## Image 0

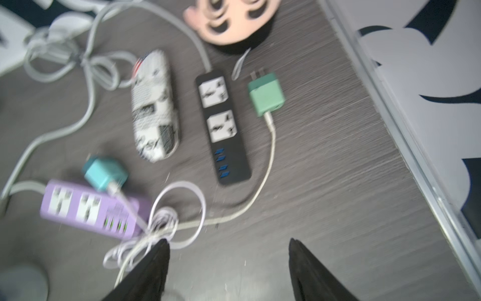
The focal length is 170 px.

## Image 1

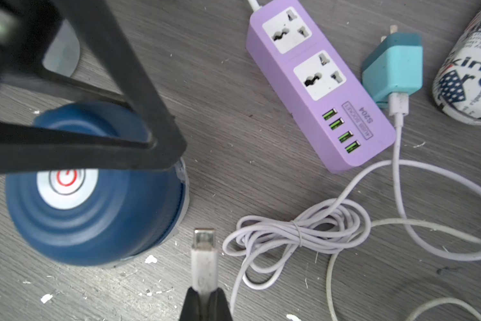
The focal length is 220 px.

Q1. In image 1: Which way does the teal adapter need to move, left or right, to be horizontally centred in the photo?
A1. left

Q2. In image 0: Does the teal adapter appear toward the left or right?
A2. left

